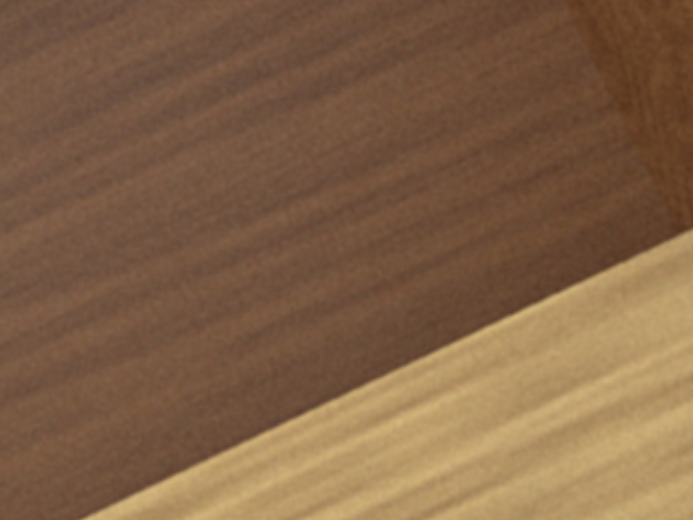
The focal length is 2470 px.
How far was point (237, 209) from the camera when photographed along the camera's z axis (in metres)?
0.498

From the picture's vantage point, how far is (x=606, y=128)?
50.4 centimetres

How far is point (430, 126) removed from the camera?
502 millimetres

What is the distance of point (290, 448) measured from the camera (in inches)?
13.53

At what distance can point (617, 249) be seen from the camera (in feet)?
1.647

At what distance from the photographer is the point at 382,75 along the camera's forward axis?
50.2 cm

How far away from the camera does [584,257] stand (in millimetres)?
501
